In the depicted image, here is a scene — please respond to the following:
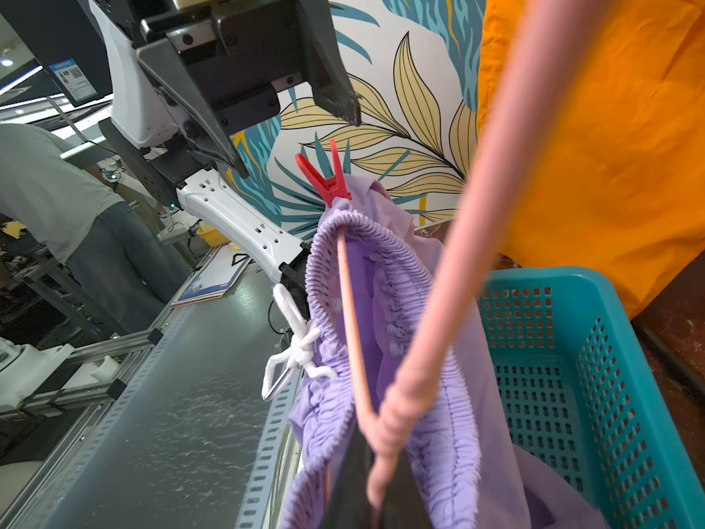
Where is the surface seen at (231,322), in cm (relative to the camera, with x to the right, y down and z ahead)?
(-26.2, 11.7, 67.1)

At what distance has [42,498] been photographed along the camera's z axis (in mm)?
510

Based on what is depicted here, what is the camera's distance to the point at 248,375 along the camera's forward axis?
530 mm

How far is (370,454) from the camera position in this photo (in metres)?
0.076

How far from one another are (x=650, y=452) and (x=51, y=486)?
31.08 inches

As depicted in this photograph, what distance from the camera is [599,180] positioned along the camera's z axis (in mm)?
341

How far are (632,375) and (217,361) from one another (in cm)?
60.9

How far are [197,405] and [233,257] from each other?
465mm

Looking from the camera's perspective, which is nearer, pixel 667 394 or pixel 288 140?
pixel 667 394

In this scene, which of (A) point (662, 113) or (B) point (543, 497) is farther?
(A) point (662, 113)

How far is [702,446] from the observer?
0.238 meters

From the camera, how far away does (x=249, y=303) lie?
2.299 ft

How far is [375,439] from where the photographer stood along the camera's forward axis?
0.221ft

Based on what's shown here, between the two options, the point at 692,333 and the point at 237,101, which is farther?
the point at 692,333

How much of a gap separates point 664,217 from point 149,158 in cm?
65.0

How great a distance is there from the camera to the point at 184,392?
1.839ft

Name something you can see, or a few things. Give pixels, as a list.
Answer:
- person [39,193]

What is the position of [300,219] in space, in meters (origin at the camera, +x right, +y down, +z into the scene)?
(-0.132, -0.110, 0.784)
